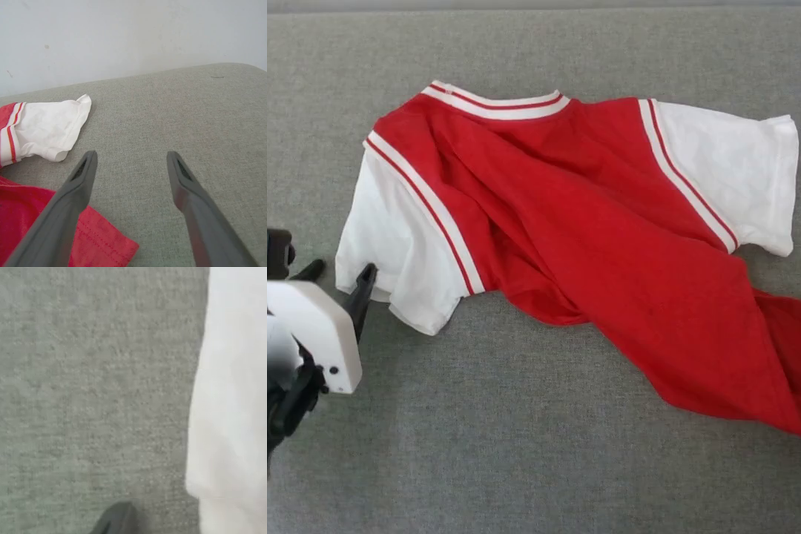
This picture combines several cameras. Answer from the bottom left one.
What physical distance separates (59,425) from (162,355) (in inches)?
1.23

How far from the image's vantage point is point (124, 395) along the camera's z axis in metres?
0.115

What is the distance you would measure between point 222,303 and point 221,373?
2.1 cm

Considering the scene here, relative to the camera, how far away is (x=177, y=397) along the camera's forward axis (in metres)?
0.113

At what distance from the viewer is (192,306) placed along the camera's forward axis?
0.126 m

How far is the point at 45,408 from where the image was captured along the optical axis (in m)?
0.116

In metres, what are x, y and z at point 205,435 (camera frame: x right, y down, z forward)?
(0.017, 0.008, 0.106)

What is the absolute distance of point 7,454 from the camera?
0.365ft

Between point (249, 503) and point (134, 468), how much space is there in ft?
0.093

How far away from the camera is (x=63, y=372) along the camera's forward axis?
0.120 metres

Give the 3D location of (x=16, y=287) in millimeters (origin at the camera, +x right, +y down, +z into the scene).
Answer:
(-31, -30, 135)

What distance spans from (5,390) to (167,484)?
4.7cm

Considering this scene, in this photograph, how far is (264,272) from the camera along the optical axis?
0.123 m

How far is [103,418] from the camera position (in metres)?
0.113

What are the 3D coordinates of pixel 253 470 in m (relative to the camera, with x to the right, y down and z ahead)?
(0.027, 0.016, 0.100)

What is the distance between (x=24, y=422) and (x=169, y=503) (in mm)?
40

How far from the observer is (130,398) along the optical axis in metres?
0.115
